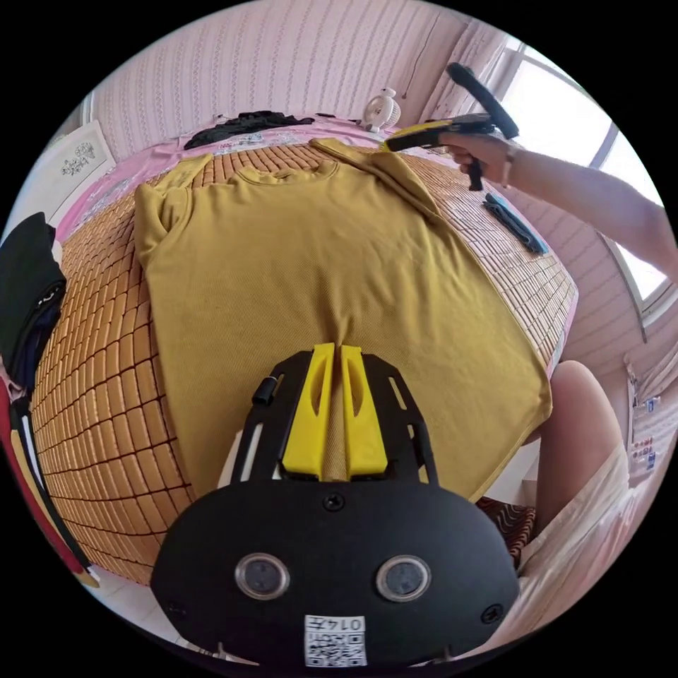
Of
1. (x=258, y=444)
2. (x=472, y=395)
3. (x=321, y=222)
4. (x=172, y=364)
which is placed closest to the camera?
(x=258, y=444)

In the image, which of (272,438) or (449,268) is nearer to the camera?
(272,438)

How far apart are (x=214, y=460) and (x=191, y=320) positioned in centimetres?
12.9

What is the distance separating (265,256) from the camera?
19.8 centimetres

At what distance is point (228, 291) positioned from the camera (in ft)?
0.571

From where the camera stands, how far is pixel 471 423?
172 millimetres

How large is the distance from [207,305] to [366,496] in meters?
0.201

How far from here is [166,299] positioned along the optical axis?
6.09 inches

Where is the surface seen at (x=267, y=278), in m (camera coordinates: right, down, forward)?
(-0.077, -0.068, 0.187)

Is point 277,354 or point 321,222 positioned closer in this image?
point 277,354

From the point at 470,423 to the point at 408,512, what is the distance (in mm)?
176

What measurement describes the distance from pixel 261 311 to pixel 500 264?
459mm

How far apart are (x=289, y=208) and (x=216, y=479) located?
0.329 m

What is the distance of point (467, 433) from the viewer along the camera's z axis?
16.8 cm

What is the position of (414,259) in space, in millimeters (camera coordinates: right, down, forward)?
(95, -115, 241)

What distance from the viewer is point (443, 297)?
226 mm

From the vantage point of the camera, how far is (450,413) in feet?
0.564

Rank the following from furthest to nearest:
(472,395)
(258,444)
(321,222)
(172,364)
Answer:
(321,222)
(472,395)
(172,364)
(258,444)

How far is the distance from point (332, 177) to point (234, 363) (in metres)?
0.380

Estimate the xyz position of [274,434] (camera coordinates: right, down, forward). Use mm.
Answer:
(-26, 34, 68)

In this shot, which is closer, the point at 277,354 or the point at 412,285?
the point at 277,354

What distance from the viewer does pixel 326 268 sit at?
206 mm

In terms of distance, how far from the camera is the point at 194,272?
0.176 m
